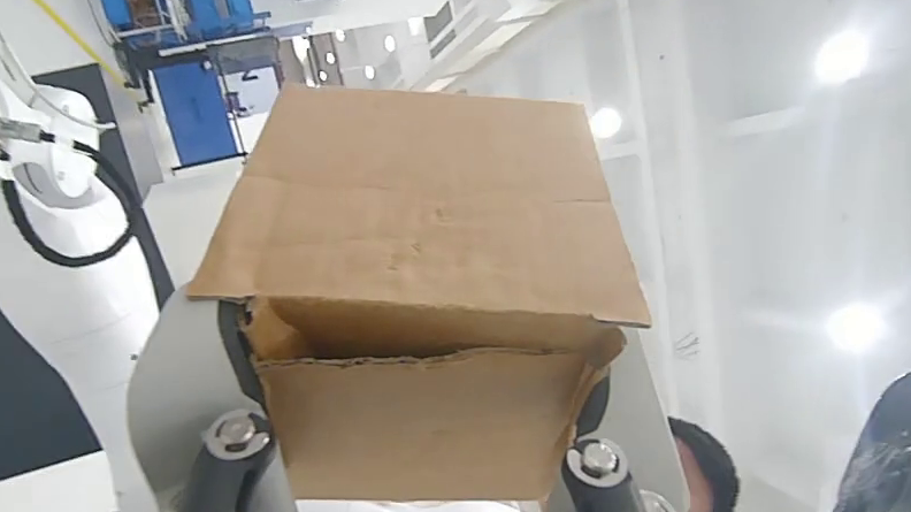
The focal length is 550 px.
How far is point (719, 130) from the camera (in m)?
5.67
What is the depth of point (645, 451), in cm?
9.4
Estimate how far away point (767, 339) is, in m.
5.71
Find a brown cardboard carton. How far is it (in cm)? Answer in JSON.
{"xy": [434, 269], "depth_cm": 10.4}
